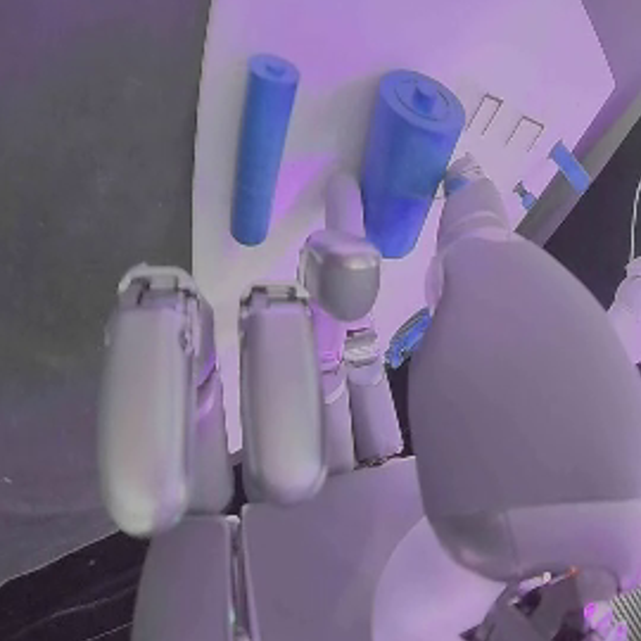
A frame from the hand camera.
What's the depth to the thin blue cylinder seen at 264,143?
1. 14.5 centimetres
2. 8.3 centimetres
2. 8.3 centimetres
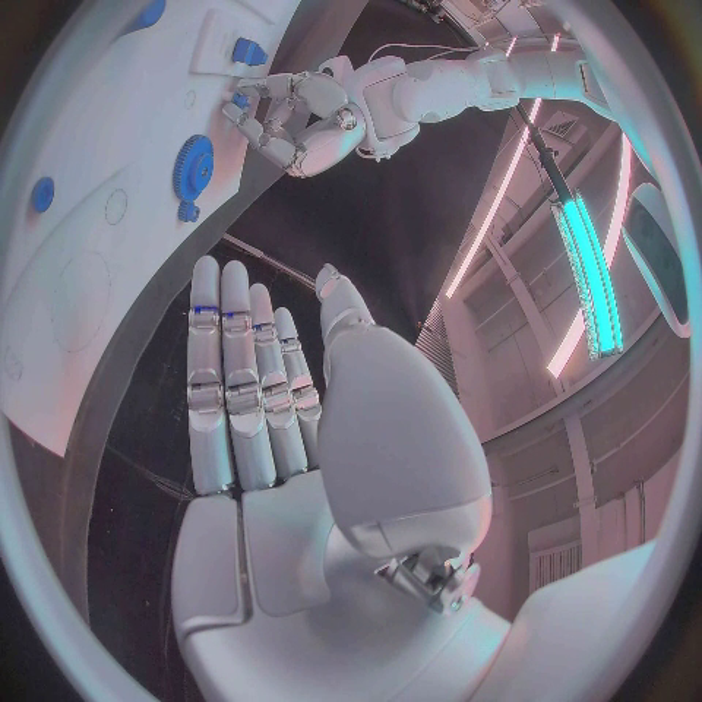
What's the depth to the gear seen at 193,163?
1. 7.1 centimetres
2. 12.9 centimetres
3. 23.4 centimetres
2. 12.9 centimetres
